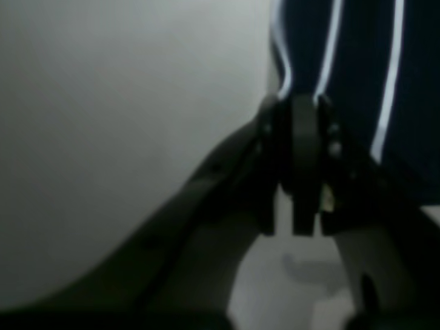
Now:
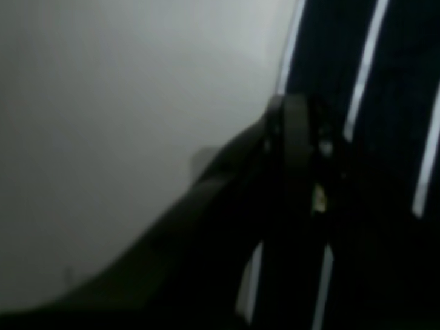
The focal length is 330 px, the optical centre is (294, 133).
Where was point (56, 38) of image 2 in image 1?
[41, 18]
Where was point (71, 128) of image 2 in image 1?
[63, 75]
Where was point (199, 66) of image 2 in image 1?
[132, 12]
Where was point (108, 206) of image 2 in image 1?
[96, 120]
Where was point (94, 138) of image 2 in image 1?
[78, 77]
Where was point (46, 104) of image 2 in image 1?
[43, 64]
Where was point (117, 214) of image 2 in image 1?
[103, 123]
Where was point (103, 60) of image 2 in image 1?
[74, 24]
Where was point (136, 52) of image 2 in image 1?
[93, 14]
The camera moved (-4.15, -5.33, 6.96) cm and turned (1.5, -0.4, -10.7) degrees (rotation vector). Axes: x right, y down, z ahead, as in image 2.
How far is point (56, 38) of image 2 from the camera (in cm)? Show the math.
Same point in image 1: (41, 18)
Lens distortion: small
With the camera's turn undone = (41, 18) rotated by (-1.5, 0.4, 10.7) degrees = (72, -16)
Shift in y = -16 - 38 = -54 px
Pixels from centre = -16 - 133 = -149 px
Depth = (focal length * move down - pixels from centre * move ahead) / shift = (330 * (-5.33) - (-149) * 6.96) / (-54) = (-1758.9 - (-1037.04)) / (-54) = -721.86 / (-54) = 13.4 cm
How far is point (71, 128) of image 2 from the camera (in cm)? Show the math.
Same point in image 1: (63, 75)
Lens distortion: small
With the camera's turn undone = (63, 75) rotated by (-1.5, 0.4, 10.7) degrees = (82, 43)
Shift in y = 43 - 128 = -85 px
Pixels from centre = 43 - 133 = -90 px
Depth = (focal length * move down - pixels from centre * move ahead) / shift = (330 * (-5.33) - (-90) * 6.96) / (-85) = (-1758.9 - (-626.4)) / (-85) = -1132.5 / (-85) = 13.3 cm
